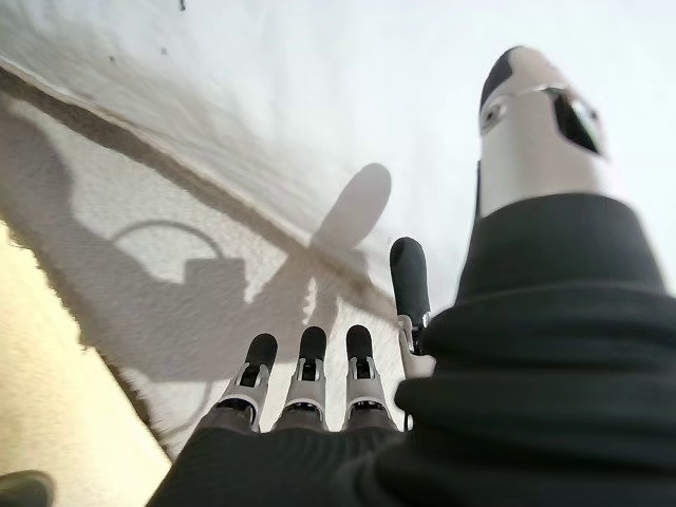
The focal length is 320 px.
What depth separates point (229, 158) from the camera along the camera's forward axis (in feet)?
0.529

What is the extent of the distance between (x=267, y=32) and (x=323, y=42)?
24 millimetres

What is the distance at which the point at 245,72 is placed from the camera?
144 mm

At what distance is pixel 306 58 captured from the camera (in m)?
0.144

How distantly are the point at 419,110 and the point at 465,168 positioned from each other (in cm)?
3.3

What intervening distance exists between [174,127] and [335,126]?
80 mm

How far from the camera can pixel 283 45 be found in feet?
0.469

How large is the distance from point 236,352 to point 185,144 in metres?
0.116

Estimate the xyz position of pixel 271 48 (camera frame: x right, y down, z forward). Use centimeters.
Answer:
(-2.6, -9.1, 14.3)

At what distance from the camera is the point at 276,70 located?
14.4 cm

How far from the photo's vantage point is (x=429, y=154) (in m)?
0.149

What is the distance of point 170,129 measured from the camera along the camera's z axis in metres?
0.163

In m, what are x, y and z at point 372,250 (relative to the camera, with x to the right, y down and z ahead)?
(0.020, -0.003, 0.161)

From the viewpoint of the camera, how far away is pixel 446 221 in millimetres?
152

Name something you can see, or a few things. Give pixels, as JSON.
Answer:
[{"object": "textured blanket", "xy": [126, 276]}]
